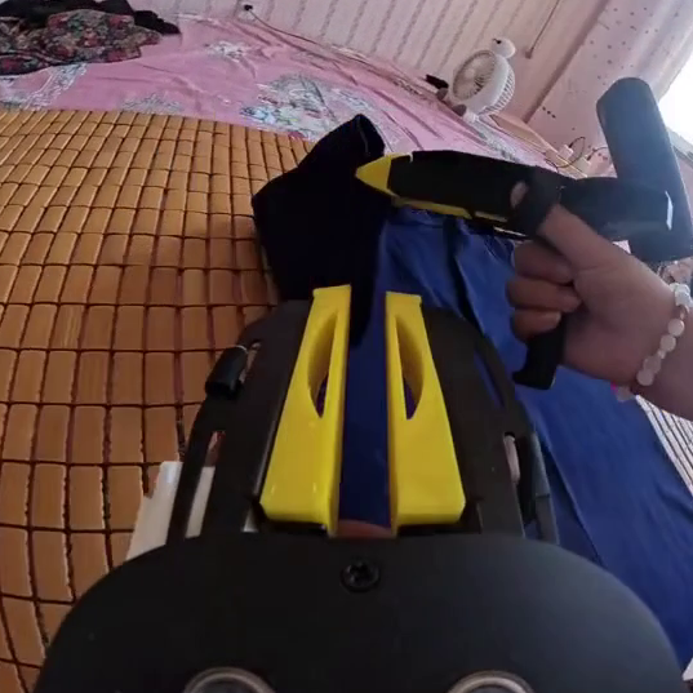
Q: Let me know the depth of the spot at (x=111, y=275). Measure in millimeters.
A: 252 millimeters
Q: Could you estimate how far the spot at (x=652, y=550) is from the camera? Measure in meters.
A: 0.249 meters
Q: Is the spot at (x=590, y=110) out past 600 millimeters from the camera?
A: Yes
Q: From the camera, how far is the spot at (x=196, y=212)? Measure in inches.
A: 12.8 inches
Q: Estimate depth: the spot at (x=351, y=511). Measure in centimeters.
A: 21.3 centimeters
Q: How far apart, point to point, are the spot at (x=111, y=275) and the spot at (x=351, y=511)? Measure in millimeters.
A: 245 millimeters
